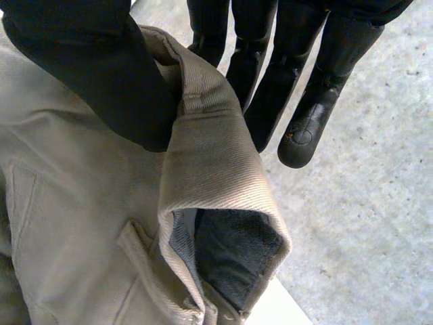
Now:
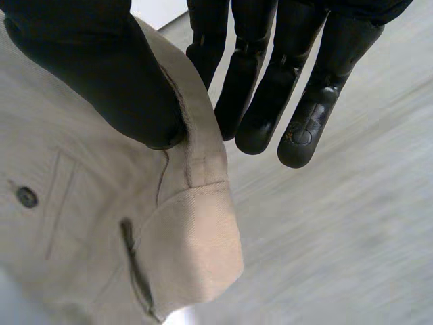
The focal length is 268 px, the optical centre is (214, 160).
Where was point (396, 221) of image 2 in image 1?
[377, 110]
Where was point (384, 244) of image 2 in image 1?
[369, 129]
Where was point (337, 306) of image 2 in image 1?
[340, 181]
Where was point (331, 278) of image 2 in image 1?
[333, 163]
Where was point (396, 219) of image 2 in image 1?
[376, 108]
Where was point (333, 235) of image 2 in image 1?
[330, 132]
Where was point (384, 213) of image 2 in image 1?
[367, 106]
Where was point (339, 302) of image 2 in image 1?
[341, 178]
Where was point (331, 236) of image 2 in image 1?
[329, 133]
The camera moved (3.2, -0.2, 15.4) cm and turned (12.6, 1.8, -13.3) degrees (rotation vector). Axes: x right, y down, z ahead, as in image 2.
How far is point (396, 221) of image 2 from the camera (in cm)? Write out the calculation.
Same point in image 1: (377, 110)
Lens distortion: small
With the camera's turn undone = (377, 110) rotated by (-12.6, -1.8, 13.3) degrees = (366, 206)
Parallax in x = 366 - 396 = -30 px
Pixels from centre = 366 - 214 = 152 px
Depth = (focal length * move right - pixels from centre * move ahead) / parallax = (268 * 3.2 - 152 * 15.4) / (-30) = (857.6 - 2340.8) / (-30) = -1483.2 / (-30) = 49.4 cm
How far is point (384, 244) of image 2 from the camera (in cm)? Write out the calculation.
Same point in image 1: (369, 129)
Lens distortion: small
With the camera's turn undone = (369, 129) rotated by (-12.6, -1.8, 13.3) degrees = (356, 223)
Parallax in x = 356 - 384 = -28 px
Pixels from centre = 356 - 214 = 142 px
Depth = (focal length * move right - pixels from centre * move ahead) / parallax = (268 * 3.2 - 142 * 15.4) / (-28) = (857.6 - 2186.8) / (-28) = -1329.2 / (-28) = 47.5 cm
